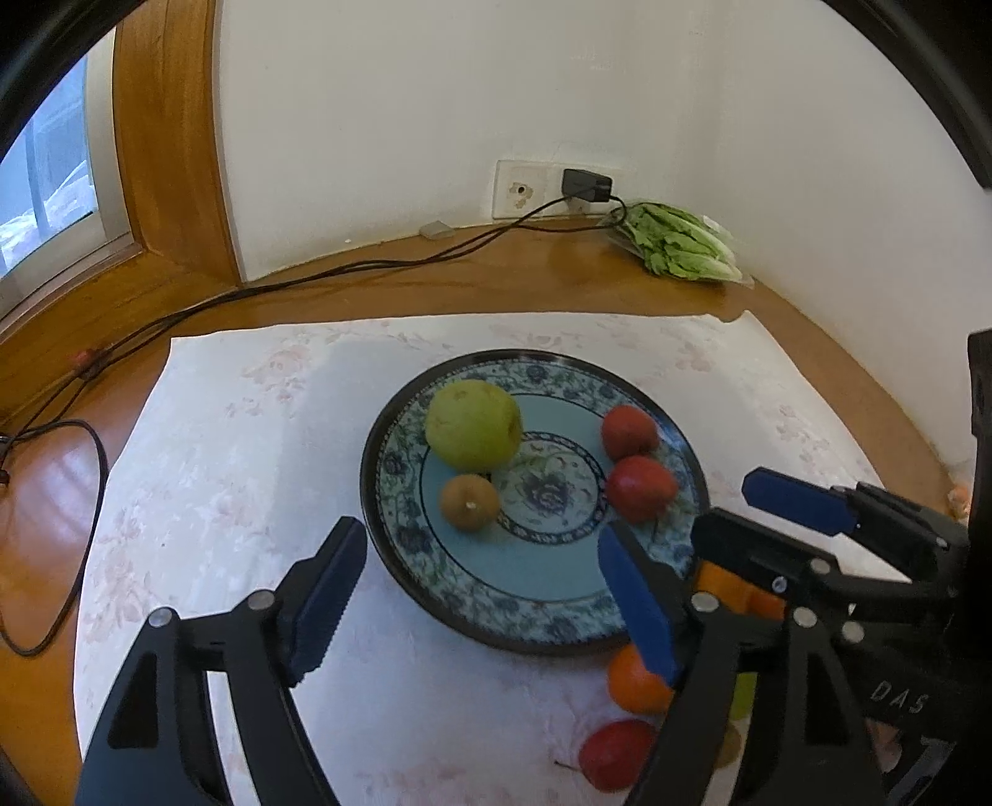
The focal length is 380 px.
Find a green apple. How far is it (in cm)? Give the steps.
Pixel: (473, 426)
Edges: (425, 426), (521, 426)
Span in pixels = 521 - 425 = 96 px
Physical span: about 4.3 cm
Distance from the camera = focal length * physical span / span in pixels = 380 * 4.3 / 96 = 17.0 cm
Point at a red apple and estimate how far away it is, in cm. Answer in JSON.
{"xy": [642, 488], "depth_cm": 15.9}
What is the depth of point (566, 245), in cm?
43.6
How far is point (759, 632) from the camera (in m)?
0.06
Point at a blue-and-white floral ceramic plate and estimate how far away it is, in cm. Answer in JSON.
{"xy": [521, 583], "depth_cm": 15.0}
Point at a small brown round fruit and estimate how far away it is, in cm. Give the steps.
Pixel: (470, 502)
Edges: (445, 518), (493, 485)
Span in pixels = sqrt((493 - 445)^2 + (518 - 485)^2) = 58 px
Physical span: about 2.4 cm
Distance from the camera = focal length * physical span / span in pixels = 380 * 2.4 / 58 = 15.7 cm
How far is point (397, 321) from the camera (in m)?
0.28
